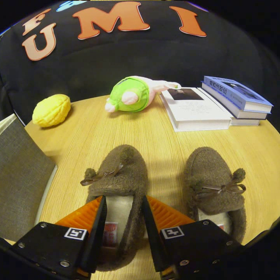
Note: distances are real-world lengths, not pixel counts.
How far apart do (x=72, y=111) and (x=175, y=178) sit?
1.663 ft

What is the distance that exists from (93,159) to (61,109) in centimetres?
28.3

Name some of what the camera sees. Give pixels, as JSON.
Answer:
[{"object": "box", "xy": [6, 182]}]

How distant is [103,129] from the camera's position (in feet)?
1.19

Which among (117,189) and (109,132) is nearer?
(117,189)

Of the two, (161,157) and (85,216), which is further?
(161,157)

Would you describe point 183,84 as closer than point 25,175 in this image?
No

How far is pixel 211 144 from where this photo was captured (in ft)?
0.88

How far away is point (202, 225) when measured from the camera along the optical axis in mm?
63

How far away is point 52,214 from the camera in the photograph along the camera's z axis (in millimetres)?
163

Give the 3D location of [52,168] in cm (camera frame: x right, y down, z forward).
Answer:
(-20.8, 8.0, 24.9)

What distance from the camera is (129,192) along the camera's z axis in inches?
5.13

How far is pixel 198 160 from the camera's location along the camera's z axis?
0.17m

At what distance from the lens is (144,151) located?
0.28m

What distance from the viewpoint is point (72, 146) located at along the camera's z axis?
321mm

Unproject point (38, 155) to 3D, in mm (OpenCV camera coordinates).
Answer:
(-208, 35, 200)

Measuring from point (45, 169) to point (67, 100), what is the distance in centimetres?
35.2

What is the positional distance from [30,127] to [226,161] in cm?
79.0
